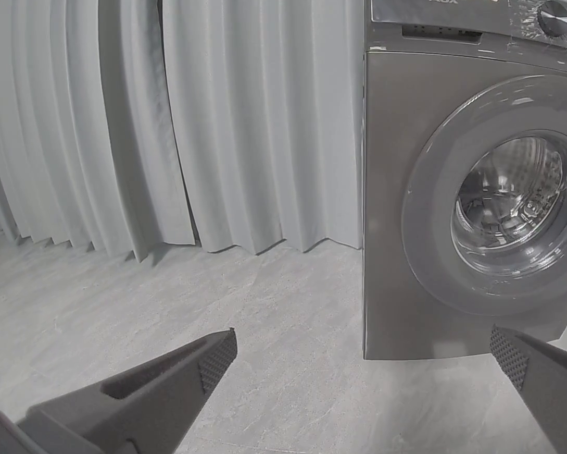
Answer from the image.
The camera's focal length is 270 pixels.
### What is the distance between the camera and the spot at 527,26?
22.0 centimetres

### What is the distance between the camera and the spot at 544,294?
44.1 centimetres

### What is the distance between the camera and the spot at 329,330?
80.0 centimetres

